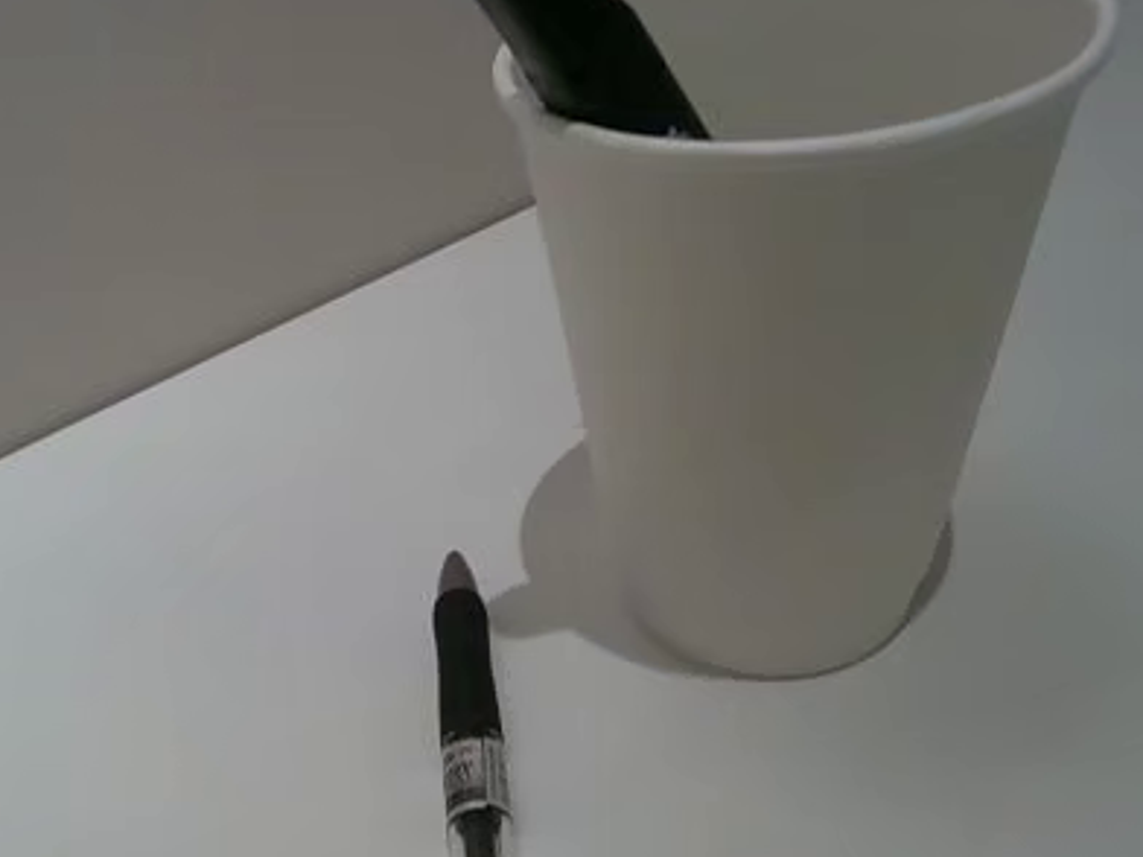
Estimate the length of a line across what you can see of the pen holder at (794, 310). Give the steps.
Real size ≈ 8.0 cm
Opposite edges: (535, 195), (996, 351)
Apparent size = √((996 − 535)² + (351 − 195)²) = 487 px
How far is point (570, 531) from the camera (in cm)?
28.3
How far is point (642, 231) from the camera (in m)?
0.167
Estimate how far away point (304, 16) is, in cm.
32.1
